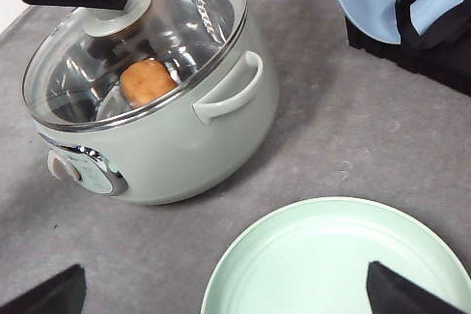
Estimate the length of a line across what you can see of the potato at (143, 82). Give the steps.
Physical span ≈ 5.1 cm
Edge pixels: (124, 95), (165, 68)
Span in pixels = √((165 - 124)² + (95 - 68)²) = 49 px
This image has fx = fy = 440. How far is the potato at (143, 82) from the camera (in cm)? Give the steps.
Depth = focal length · physical span / span in pixels = 440 · 5.1 / 49 = 45.8 cm
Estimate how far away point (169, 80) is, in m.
0.448
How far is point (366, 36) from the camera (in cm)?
48.7
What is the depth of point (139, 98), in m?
0.435
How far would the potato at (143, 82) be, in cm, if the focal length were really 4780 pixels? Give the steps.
Depth = focal length · physical span / span in pixels = 4780 · 5.1 / 49 = 497.5 cm
